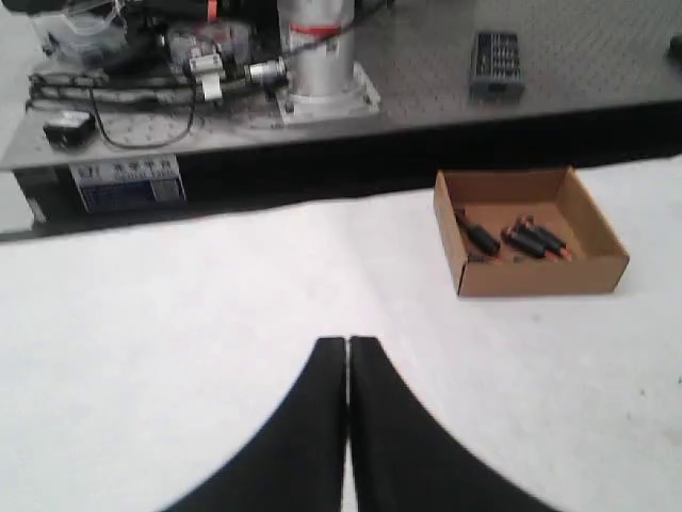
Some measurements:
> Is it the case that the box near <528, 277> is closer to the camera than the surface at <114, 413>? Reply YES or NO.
NO
